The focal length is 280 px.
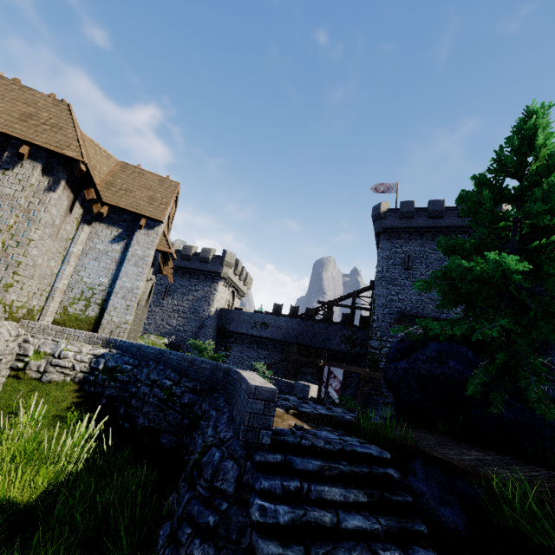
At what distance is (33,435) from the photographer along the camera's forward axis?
6262 mm

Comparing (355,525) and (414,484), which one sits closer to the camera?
(355,525)

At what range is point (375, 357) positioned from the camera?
2531cm

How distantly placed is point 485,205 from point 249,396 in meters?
7.82

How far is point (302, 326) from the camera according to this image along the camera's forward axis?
30.4 m

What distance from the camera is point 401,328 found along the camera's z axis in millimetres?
8414

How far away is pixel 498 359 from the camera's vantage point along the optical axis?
617 centimetres

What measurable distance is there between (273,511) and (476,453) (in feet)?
14.8

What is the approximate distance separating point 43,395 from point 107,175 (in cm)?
966

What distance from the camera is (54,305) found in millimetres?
10781

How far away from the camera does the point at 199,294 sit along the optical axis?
109ft

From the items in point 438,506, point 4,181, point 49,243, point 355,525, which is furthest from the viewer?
point 49,243

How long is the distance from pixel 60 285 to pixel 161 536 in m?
10.6

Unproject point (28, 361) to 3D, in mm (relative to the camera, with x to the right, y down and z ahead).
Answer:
(-7742, 2599, 8617)

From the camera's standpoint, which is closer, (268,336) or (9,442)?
(9,442)

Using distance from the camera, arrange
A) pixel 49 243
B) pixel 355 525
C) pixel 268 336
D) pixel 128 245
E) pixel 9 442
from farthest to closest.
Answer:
pixel 268 336, pixel 128 245, pixel 49 243, pixel 9 442, pixel 355 525

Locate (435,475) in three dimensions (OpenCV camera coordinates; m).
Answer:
(2.53, 3.17, 4.44)

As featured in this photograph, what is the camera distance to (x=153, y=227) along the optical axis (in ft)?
41.7

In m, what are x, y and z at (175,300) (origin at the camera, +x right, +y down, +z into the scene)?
(-12.31, 2.78, 33.53)

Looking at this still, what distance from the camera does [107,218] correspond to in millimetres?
12234

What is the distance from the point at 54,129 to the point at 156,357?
28.3 ft

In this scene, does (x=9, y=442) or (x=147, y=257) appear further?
(x=147, y=257)

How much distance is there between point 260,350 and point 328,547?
2907 centimetres
